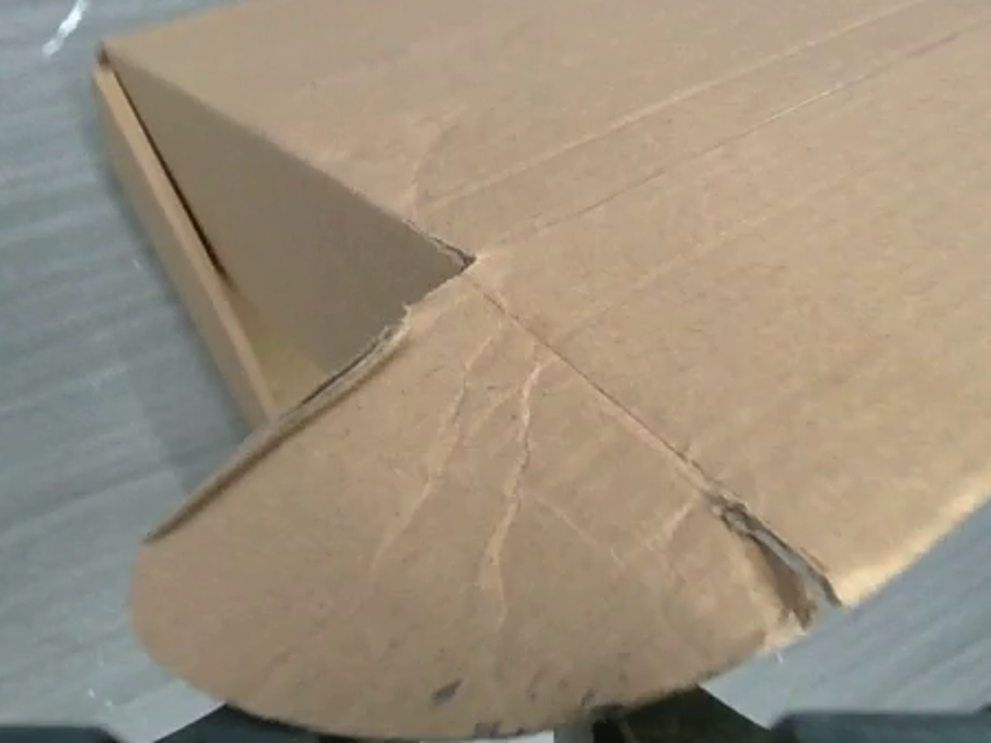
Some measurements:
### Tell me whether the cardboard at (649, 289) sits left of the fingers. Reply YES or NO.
NO.

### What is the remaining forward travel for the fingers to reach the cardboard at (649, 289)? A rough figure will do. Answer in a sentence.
The forward distance from the fingertips along the gripper's axis to the cardboard at (649, 289) is 12 millimeters.

